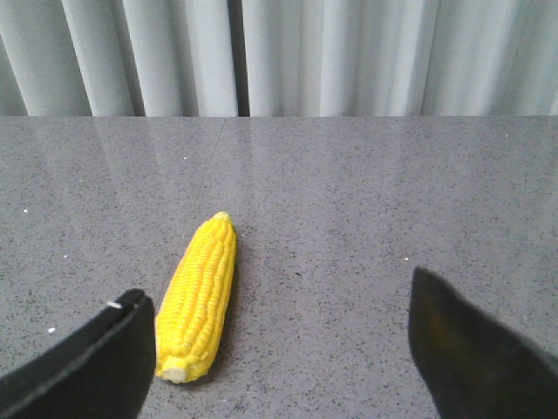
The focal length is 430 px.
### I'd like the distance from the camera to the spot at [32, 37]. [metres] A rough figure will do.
roughly 0.66 metres

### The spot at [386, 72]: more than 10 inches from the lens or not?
yes

